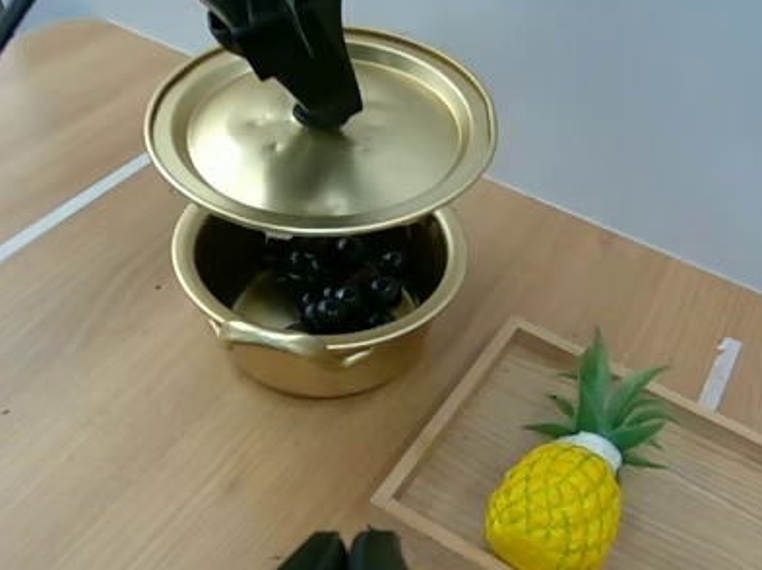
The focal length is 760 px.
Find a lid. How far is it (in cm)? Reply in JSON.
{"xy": [227, 140], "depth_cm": 35.9}
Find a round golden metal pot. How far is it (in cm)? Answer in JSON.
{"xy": [220, 254], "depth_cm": 46.0}
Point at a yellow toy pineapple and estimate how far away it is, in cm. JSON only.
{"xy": [555, 512], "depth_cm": 33.4}
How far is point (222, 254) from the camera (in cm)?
46.3
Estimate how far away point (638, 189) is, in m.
0.540
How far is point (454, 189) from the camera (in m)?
0.355
